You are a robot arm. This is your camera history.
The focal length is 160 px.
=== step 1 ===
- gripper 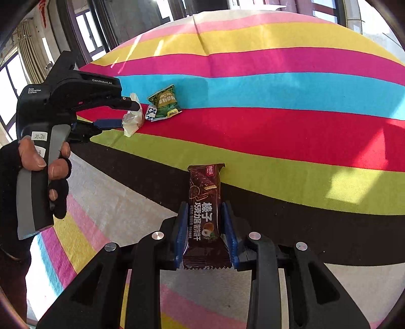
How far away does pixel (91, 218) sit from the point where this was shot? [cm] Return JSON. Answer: {"value_cm": 14.7}
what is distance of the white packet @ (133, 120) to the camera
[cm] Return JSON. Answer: {"value_cm": 22.6}
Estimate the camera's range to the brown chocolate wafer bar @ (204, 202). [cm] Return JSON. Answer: {"value_cm": 12.1}
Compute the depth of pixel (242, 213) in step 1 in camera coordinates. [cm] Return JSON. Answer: {"value_cm": 12.3}
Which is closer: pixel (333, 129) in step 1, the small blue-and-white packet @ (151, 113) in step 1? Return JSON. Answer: {"value": "pixel (333, 129) in step 1"}
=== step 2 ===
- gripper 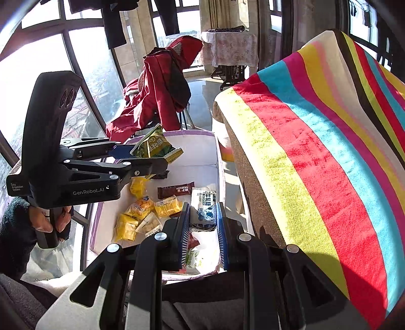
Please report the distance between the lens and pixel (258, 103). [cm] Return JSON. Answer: {"value_cm": 22.0}
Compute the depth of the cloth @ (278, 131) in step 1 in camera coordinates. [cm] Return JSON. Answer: {"value_cm": 15.6}
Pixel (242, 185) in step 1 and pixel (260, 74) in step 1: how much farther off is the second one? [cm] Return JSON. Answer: {"value_cm": 4.4}
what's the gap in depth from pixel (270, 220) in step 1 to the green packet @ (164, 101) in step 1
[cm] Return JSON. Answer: {"value_cm": 12.4}
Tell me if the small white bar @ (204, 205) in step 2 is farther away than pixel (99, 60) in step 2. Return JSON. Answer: {"value": false}
